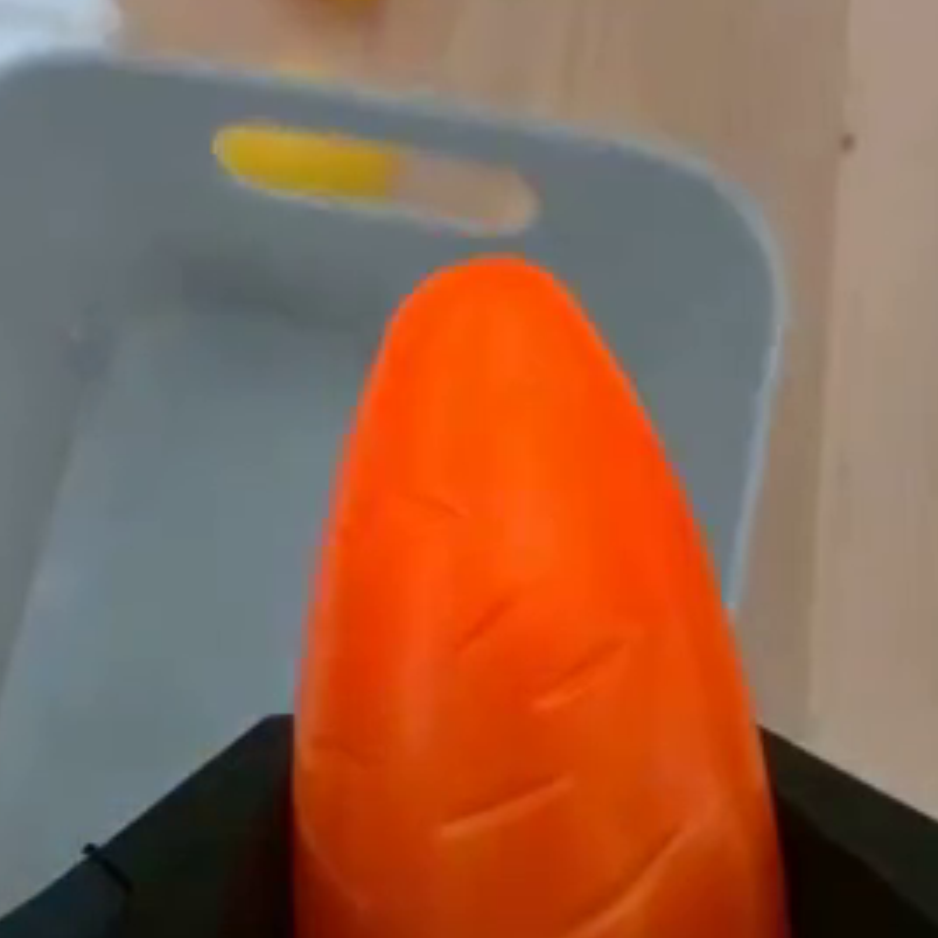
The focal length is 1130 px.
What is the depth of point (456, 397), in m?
0.09
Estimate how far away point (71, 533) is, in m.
0.25
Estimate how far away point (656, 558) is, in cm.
8.6
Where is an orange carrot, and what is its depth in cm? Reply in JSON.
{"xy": [537, 859], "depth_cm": 7.9}
